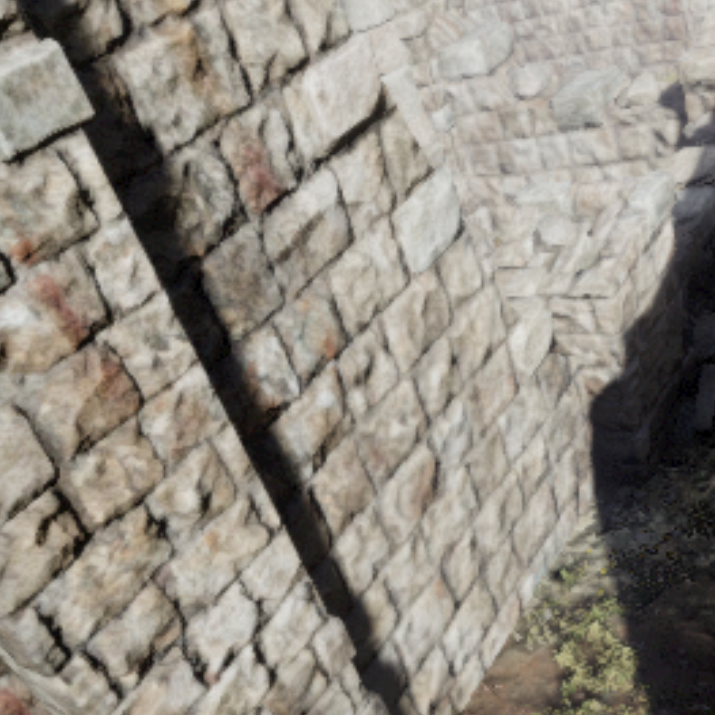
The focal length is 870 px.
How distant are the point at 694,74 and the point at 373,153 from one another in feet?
23.1

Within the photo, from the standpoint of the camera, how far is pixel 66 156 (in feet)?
10.5

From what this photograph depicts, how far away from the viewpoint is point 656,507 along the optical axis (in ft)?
24.8

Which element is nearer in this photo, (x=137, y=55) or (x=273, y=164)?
(x=137, y=55)

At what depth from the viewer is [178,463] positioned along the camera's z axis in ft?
11.9

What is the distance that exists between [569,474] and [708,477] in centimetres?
127

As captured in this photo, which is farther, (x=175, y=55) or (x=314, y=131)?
(x=314, y=131)

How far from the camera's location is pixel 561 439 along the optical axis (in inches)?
289

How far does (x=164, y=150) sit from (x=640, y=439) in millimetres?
5113

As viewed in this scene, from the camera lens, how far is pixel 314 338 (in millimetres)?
4856

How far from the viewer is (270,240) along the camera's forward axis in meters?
4.56

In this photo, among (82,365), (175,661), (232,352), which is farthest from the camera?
(232,352)

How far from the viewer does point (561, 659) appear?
250 inches

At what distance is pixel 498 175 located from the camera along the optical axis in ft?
44.0

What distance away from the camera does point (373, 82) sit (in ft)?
16.6

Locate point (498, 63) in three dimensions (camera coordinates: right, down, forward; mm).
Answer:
(1952, -3988, 12817)

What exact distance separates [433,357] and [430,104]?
26.9 ft

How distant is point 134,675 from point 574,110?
10485 mm

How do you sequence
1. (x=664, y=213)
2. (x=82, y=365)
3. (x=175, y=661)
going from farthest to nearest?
1. (x=664, y=213)
2. (x=175, y=661)
3. (x=82, y=365)

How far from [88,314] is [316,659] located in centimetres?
222

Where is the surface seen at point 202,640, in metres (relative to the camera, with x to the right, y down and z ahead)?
(-0.70, 1.29, 3.77)

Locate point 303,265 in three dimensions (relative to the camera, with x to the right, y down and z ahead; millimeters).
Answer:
(-297, -465, 4760)
